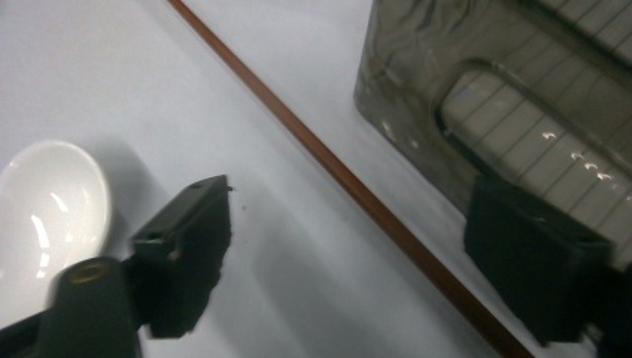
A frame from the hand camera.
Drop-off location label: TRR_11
Q: How far away does pixel (370, 148) sit from the point where this was shot?
A: 13.2 centimetres
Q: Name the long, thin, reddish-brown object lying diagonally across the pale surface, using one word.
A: Stick
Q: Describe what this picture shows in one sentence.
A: A dark two-fingered gripper hovers over a pale surface with a thin reddish-brown stick running diagonally across it, a glossy white rounded object on the left and a translucent grey container on the right.
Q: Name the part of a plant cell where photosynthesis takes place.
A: The chloroplast
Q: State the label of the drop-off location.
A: The drop-off location label is TRR_11.
